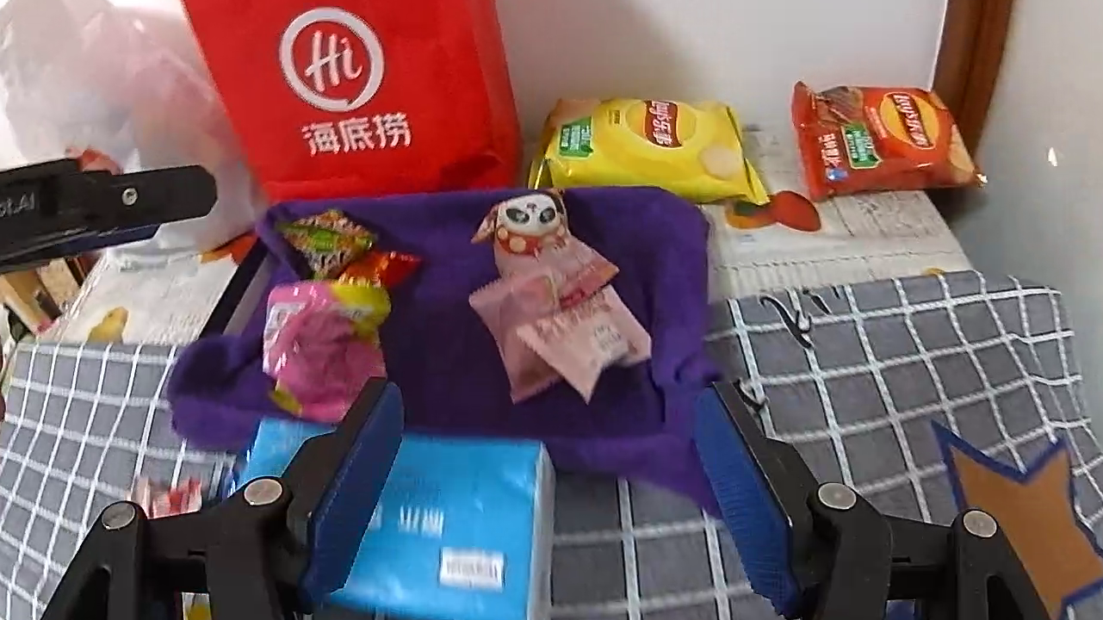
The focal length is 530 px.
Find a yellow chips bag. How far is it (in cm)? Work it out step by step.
Position in the image: (650, 148)
Edges: (542, 145), (744, 155)
Span in pixels = sqrt((744 - 542)^2 + (155 - 145)^2) = 202 px
Real span: about 16.7 cm
Distance from the camera = focal length * real span / span in pixels = 530 * 16.7 / 202 = 43.8 cm
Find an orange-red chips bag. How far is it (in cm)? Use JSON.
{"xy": [883, 139], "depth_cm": 39.9}
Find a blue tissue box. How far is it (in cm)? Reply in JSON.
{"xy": [452, 527], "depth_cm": 19.8}
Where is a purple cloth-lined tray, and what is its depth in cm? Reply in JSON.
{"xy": [452, 346], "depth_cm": 33.9}
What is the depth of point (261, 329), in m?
0.351
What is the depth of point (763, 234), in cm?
39.0
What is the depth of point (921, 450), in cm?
23.7
